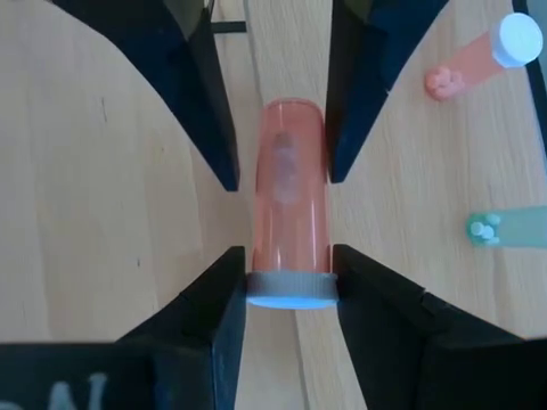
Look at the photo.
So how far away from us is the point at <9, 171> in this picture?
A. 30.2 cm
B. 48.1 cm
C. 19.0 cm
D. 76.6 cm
A. 30.2 cm

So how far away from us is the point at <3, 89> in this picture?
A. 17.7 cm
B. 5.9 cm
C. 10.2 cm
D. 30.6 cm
D. 30.6 cm

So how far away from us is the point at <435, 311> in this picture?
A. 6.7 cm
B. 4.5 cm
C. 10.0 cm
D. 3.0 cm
A. 6.7 cm

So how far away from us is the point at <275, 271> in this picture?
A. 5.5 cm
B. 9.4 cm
B. 9.4 cm

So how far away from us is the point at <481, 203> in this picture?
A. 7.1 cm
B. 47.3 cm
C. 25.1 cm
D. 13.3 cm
C. 25.1 cm

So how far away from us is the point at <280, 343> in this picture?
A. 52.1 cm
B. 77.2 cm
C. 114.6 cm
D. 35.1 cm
D. 35.1 cm

